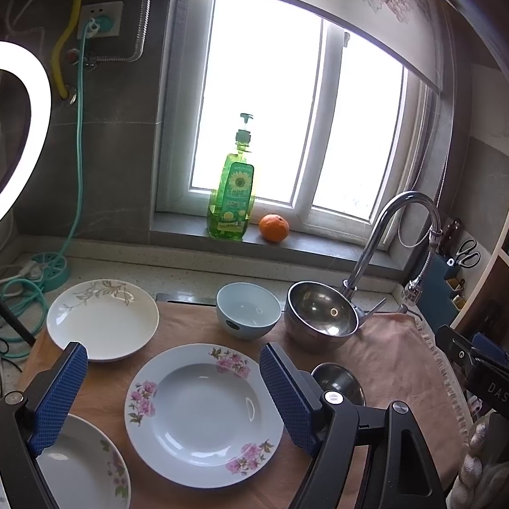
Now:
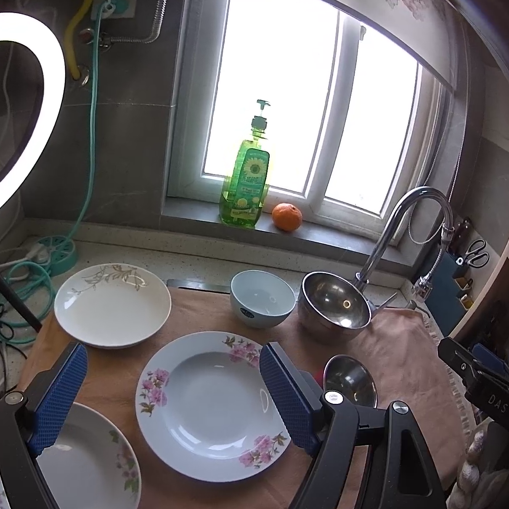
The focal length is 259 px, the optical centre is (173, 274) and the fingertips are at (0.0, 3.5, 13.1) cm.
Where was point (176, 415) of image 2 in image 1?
[164, 425]
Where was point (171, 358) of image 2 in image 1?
[159, 370]
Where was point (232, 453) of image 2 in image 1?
[219, 461]
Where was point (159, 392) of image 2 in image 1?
[147, 403]
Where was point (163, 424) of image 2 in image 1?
[151, 434]
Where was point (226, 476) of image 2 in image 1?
[215, 482]
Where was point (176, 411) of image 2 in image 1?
[164, 421]
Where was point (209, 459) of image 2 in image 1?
[197, 466]
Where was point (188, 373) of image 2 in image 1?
[175, 384]
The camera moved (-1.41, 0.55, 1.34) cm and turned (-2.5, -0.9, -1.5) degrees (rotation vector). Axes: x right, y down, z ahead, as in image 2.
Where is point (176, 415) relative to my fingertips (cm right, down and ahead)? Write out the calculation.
Match in image 1: (164, 425)
Lens distortion: too large to triangulate
Estimated depth ≈ 27.2 cm
Right of the camera ≈ 0.4 cm
Down from the camera ≈ 16.6 cm
From the fingertips = (right, down, depth) − fingertips = (0.4, 16.6, 27.2) − (0.0, 3.5, 13.1) = (0.4, 13.1, 14.1) cm
Would the fingertips close on that exact spot? no
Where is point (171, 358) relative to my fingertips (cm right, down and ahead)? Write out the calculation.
Match in image 1: (159, 370)
Lens distortion: too large to triangulate
Estimated depth ≈ 31.8 cm
Right of the camera ≈ -0.2 cm
Down from the camera ≈ 10.7 cm
From the fingertips = (right, down, depth) − fingertips = (-0.2, 10.7, 31.8) − (0.0, 3.5, 13.1) = (-0.2, 7.2, 18.7) cm
Would the fingertips close on that exact spot? no
